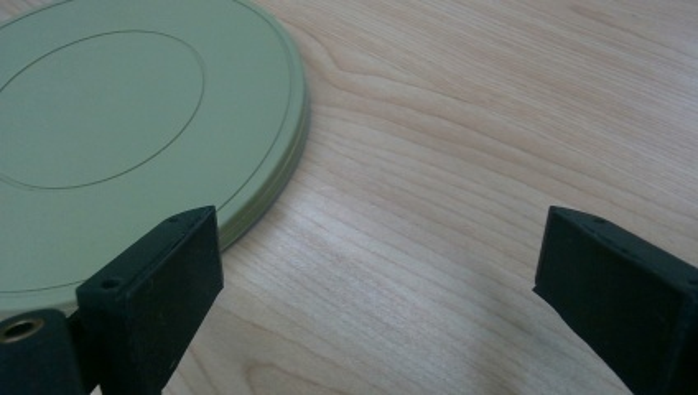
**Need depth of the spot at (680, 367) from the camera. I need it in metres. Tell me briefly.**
The depth of the spot at (680, 367) is 0.057 metres.

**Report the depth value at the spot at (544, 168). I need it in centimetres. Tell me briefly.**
The spot at (544, 168) has a depth from the camera of 13.7 centimetres.

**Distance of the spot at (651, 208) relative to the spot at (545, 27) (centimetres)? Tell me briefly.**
Going straight from the spot at (545, 27) to the spot at (651, 208) covers 10.2 centimetres.

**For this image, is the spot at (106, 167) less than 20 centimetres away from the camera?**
yes

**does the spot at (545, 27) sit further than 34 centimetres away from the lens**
no

